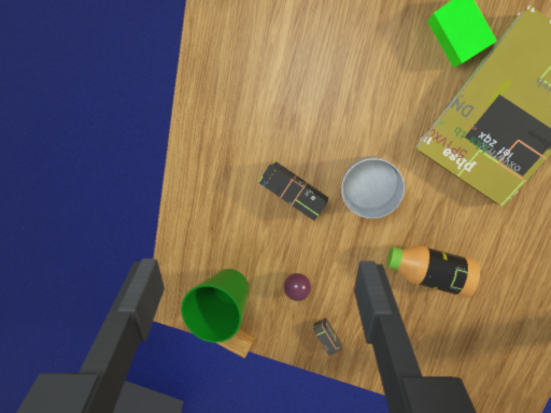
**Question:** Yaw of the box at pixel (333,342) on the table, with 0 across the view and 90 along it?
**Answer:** 59 deg.

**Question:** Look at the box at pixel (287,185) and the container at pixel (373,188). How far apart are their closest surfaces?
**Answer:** 2.3cm.

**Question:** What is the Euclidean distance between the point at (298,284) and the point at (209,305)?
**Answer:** 15.4cm.

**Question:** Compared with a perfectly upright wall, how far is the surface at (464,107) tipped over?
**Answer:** 90 deg.

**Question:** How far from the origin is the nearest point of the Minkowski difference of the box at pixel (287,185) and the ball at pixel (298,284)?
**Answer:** 9.3cm.

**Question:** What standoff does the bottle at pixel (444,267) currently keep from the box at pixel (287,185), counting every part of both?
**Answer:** 11.1cm.

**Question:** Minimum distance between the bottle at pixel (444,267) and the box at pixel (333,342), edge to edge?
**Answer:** 13.3cm.

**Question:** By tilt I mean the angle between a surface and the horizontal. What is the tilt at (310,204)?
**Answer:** 0 deg.

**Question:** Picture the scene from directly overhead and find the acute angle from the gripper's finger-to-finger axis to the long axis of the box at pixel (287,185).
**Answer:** 32 deg.

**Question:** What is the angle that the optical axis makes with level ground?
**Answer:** 73 deg.

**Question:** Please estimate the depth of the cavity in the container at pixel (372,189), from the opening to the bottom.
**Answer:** 5.1cm.

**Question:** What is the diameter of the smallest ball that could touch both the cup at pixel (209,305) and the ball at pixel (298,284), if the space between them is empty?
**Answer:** 5.9cm.

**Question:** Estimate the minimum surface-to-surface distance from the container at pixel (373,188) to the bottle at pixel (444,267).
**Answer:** 5.5cm.

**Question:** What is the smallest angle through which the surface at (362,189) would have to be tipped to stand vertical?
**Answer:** 90 deg.

